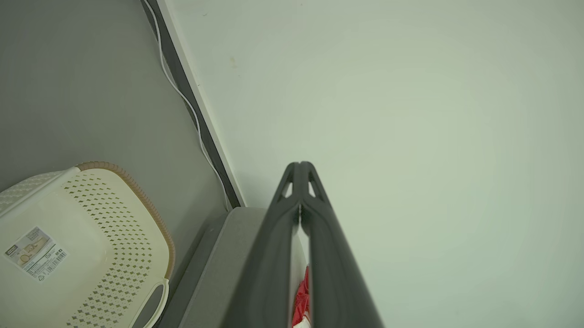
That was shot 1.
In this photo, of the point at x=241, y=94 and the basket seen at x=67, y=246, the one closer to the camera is the basket seen at x=67, y=246.
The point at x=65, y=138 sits 0.391 m from the camera.
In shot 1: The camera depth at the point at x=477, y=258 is 0.809 m.
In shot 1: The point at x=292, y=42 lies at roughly 0.549 m from the camera.
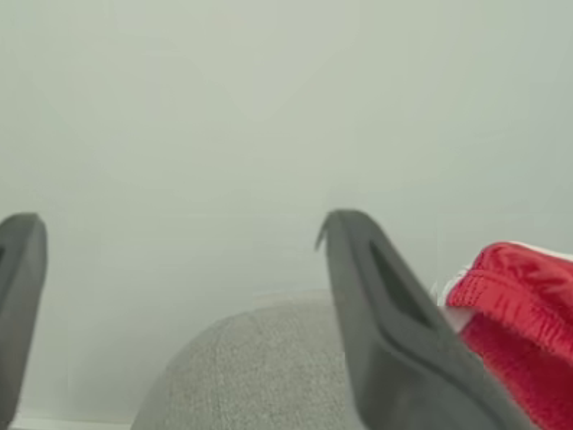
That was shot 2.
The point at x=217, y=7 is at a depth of 0.437 m.
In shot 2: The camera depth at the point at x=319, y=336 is 0.397 m.
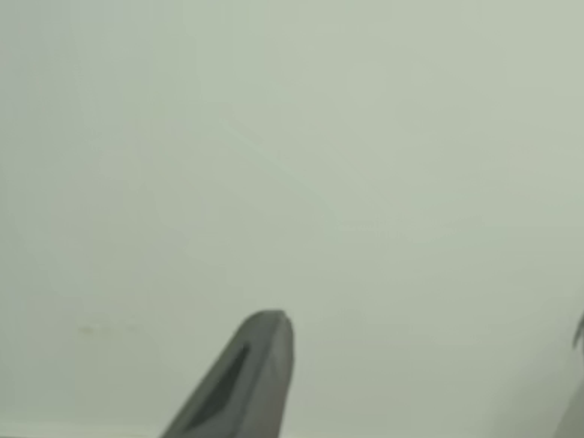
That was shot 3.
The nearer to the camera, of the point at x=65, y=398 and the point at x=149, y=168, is the point at x=149, y=168.
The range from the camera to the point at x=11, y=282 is 0.793 m.
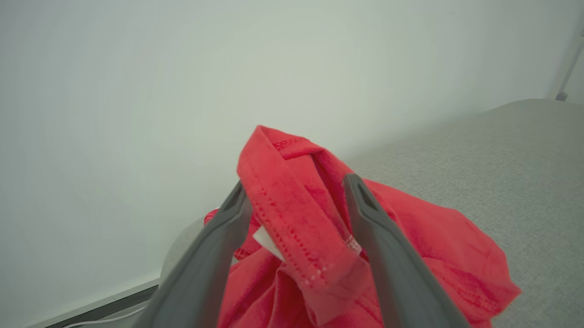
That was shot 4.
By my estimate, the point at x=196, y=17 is 0.316 m from the camera.
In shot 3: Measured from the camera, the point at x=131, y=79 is 0.675 m away.
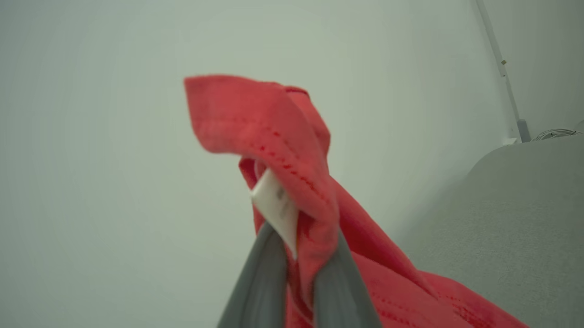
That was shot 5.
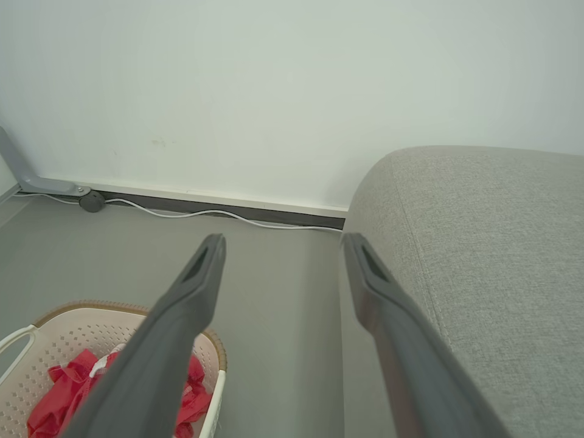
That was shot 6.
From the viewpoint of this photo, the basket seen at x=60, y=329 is 0.411 m away.
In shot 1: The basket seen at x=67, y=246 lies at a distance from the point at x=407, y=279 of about 1.155 m.
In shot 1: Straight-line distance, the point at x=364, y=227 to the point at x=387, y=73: 0.570 m.
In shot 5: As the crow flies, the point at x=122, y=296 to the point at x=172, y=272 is 0.087 m.
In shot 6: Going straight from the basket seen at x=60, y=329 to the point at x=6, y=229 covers 0.542 m.
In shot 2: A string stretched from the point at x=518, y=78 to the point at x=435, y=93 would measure 0.050 m.
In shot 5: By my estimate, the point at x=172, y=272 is 0.409 m from the camera.
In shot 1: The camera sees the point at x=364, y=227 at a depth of 0.857 m.
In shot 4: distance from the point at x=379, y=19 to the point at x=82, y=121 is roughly 0.522 m
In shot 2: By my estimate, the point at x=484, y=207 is 0.516 m from the camera.
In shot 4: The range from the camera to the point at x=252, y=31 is 0.346 m.
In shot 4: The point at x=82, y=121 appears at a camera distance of 0.341 m.
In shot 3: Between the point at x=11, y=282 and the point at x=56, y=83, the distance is 0.221 m.
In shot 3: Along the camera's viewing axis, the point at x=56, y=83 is 0.695 m out.
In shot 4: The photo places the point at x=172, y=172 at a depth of 0.433 m.
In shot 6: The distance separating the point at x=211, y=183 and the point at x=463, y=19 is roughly 0.591 m.
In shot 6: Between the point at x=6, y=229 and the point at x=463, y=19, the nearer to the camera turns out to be the point at x=463, y=19.
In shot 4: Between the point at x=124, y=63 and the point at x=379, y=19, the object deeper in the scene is the point at x=379, y=19.
